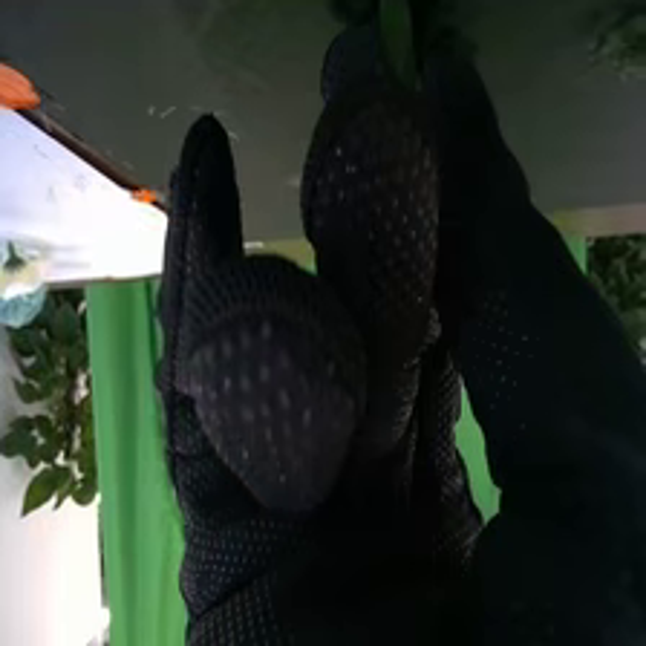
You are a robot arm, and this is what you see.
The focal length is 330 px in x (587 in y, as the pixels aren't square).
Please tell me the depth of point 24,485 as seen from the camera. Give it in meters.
around 2.441 meters
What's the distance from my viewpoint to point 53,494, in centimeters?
around 253.7 centimeters
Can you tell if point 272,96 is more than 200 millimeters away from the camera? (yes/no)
no
